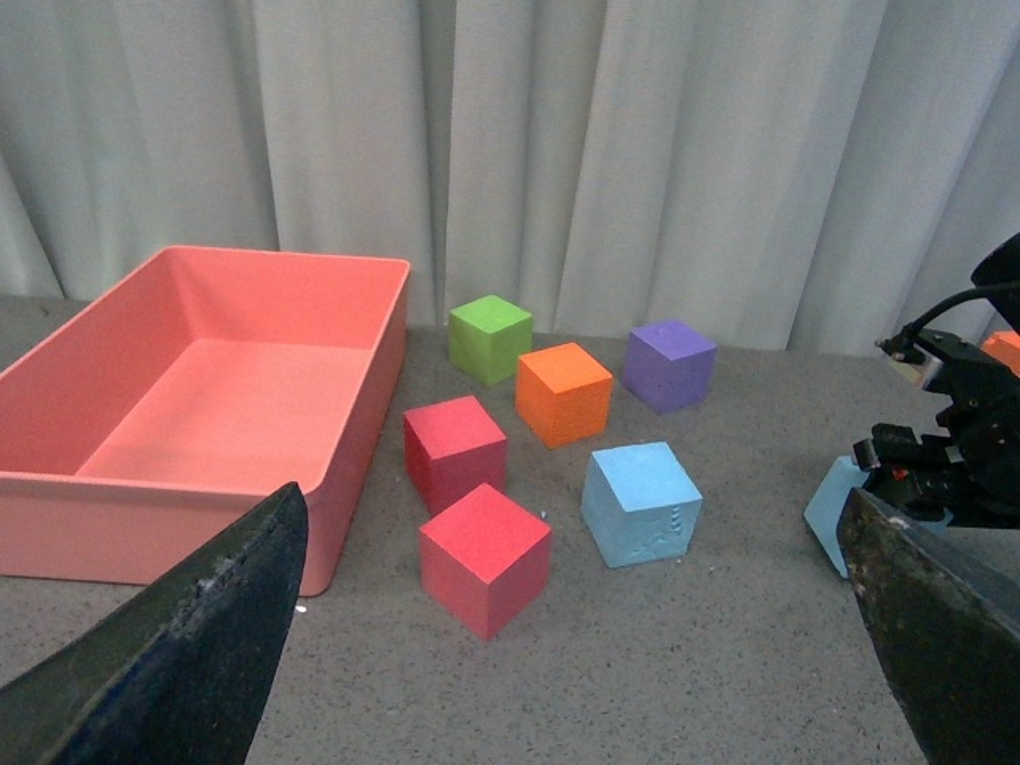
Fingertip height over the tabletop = 0.277 m
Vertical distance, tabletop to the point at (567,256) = 0.098 m
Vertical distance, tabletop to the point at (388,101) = 0.237 m
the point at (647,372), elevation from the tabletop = 0.034 m
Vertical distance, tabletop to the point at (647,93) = 0.260 m
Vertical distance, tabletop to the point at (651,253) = 0.106 m
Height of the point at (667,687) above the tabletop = 0.000 m
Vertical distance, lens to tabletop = 0.349 m
